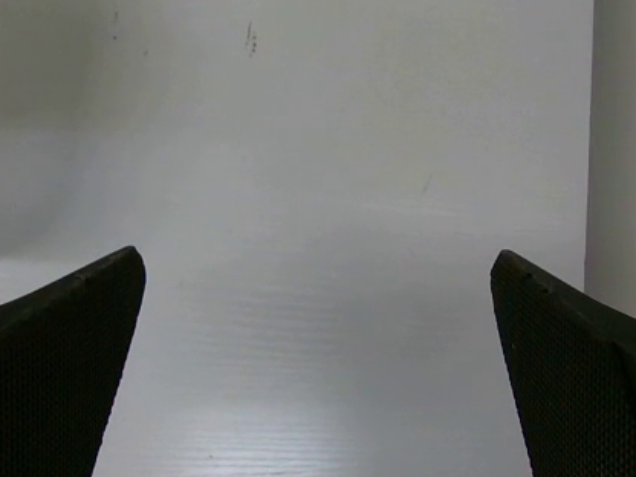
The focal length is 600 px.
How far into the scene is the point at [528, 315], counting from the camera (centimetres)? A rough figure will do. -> 12 centimetres.
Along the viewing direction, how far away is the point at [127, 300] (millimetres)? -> 143 millimetres.
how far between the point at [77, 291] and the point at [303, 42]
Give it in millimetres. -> 255 millimetres.
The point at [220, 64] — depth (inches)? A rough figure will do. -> 13 inches.
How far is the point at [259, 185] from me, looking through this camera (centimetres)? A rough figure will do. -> 33 centimetres.
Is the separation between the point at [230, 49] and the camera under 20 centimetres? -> No.
